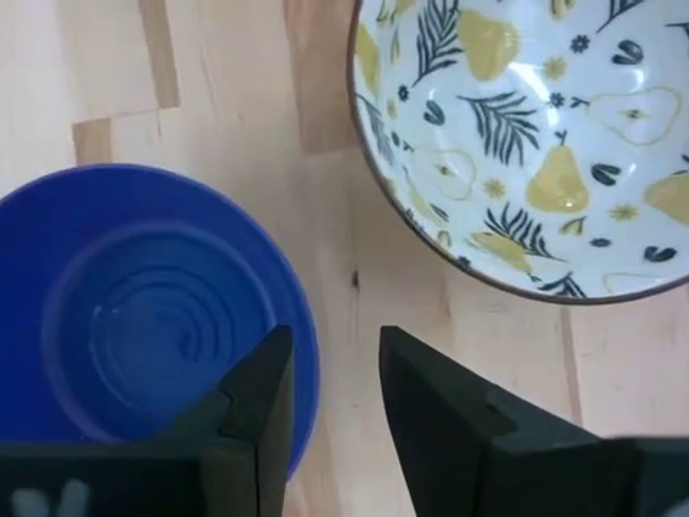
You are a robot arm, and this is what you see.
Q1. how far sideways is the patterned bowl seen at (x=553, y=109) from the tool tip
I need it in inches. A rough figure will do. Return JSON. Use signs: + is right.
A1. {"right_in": 3}

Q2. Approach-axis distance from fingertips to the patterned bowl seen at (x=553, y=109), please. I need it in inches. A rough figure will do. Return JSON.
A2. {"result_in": 3}

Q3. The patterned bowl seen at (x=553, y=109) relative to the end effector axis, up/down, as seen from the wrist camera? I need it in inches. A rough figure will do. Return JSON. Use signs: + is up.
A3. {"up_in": 2}

